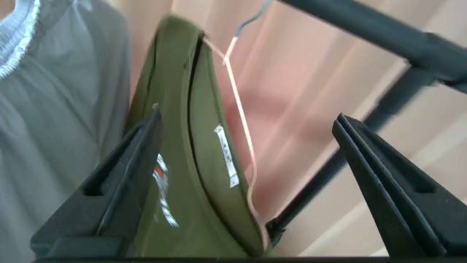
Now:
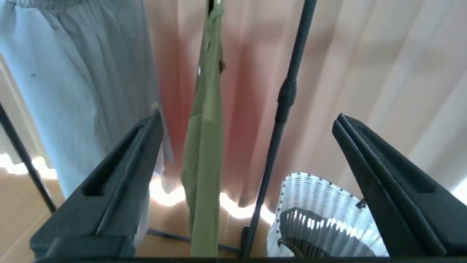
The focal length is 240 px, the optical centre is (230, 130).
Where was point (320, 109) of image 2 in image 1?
[301, 188]
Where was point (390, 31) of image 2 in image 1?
[396, 139]
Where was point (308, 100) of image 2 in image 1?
[291, 177]
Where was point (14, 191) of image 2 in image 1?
out of view
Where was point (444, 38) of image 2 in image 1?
[446, 163]
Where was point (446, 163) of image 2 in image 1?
out of view
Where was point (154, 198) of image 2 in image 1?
hidden
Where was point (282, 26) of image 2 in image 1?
[285, 105]
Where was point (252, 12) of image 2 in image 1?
[255, 83]
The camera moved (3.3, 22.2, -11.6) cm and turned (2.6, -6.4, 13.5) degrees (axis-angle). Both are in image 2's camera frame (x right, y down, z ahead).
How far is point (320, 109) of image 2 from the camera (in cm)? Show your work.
Same point in image 1: (301, 188)
Lens distortion: small
With the camera's turn undone = (301, 188) rotated by (-2.6, 6.4, -13.5) degrees = (346, 180)
Parallax in y = 180 - 109 = 71 px
Pixels from centre = 180 - 130 = 50 px
Depth = (focal length · move down - pixels from centre · move ahead) / parallax = (240 · 22.2 - 50 · (-11.6)) / 71 = (5328 - (-580)) / 71 = 5908 / 71 = 83.2 cm
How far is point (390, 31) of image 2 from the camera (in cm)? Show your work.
Same point in image 1: (396, 139)
Lens distortion: small
With the camera's turn undone = (396, 139) rotated by (-2.6, 6.4, -13.5) degrees = (437, 105)
Parallax in y = 105 - 31 = 74 px
Pixels from centre = 105 - 130 = -25 px
Depth = (focal length · move down - pixels from centre · move ahead) / parallax = (240 · 22.2 - (-25) · (-11.6)) / 74 = (5328 - 290) / 74 = 5038 / 74 = 68.1 cm
